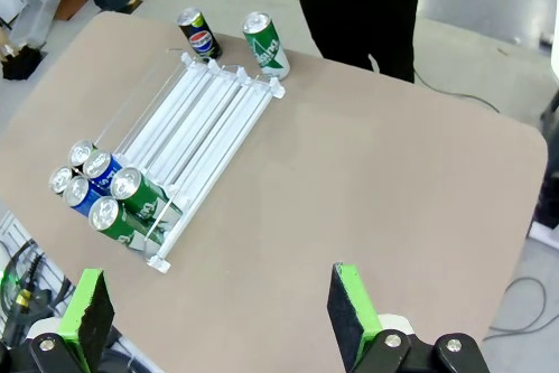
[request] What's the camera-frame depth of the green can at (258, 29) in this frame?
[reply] Roughly 65 cm.
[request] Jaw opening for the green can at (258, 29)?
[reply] Roughly 5 cm.
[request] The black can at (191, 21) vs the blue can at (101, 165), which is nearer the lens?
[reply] The blue can.
